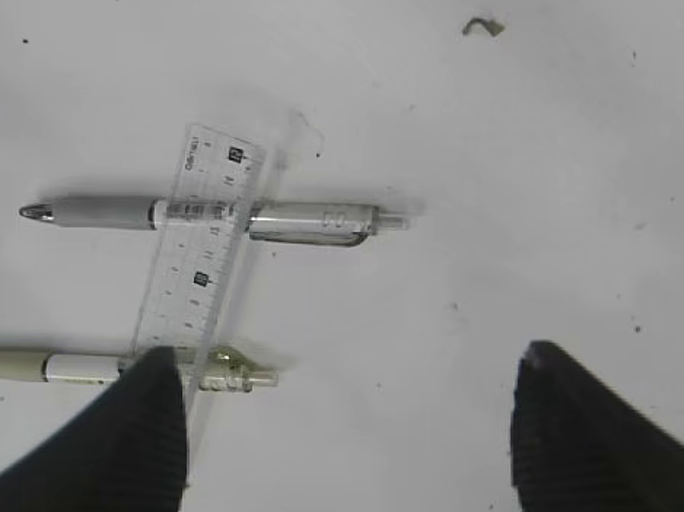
is the spot at (298,187) further away than 26 in from cam
[1] Yes
[2] No
2
is the spot at (659,326) further away than 5.4 in from cam
[1] Yes
[2] No
1
is the spot at (394,505) further away than 7 in from cam
[1] No
[2] Yes
2
is the spot at (508,256) further away than 5.5 in from cam
[1] No
[2] Yes
2
is the spot at (223,241) further away than 23 in from cam
[1] No
[2] Yes
1
